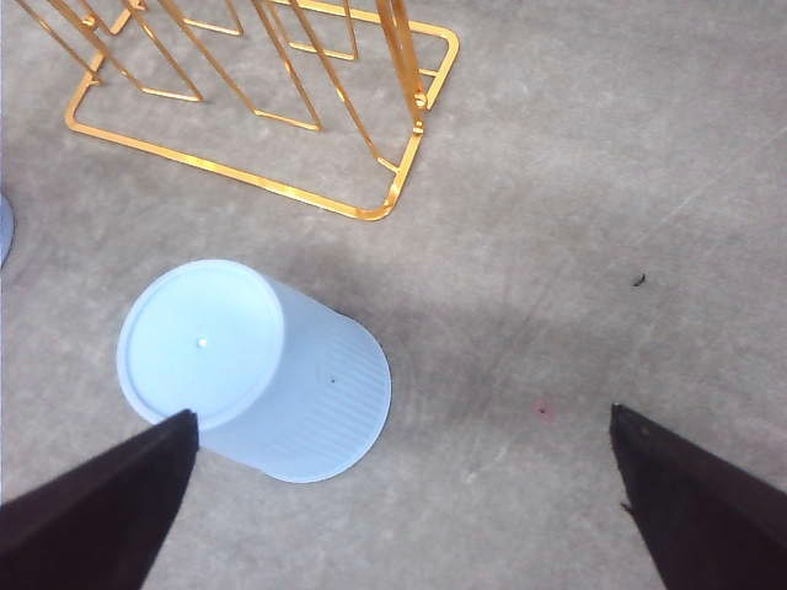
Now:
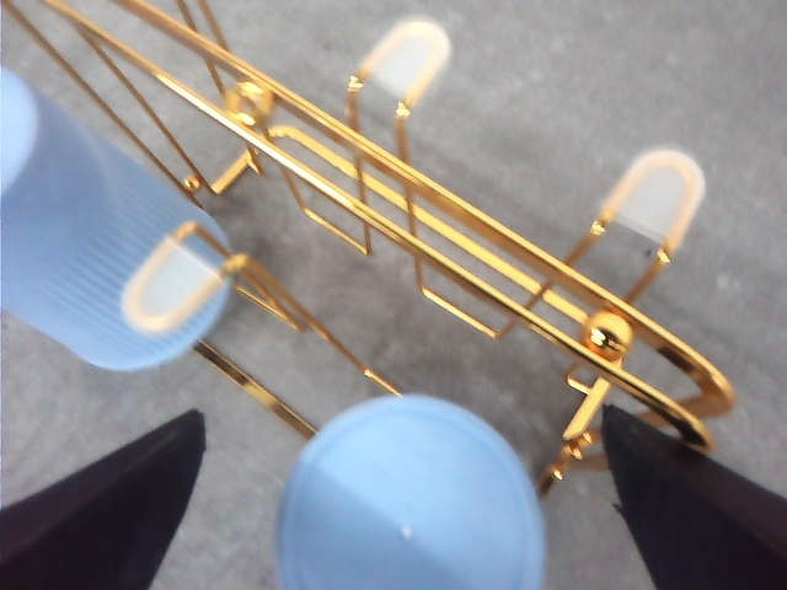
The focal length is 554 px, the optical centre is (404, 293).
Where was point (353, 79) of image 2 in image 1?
out of view
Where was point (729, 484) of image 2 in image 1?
on the gripper
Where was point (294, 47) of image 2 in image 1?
out of view
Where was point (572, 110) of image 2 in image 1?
out of view
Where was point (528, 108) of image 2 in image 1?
out of view
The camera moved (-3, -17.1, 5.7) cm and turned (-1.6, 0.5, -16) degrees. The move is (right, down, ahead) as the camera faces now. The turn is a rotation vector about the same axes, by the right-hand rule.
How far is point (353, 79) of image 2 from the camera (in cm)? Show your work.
Same point in image 1: out of view, so can't triangulate
Depth by eye: about 32.8 cm
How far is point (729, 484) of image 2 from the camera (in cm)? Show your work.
Same point in image 1: it moves with the camera, so can't triangulate
Depth by eye: about 8.9 cm
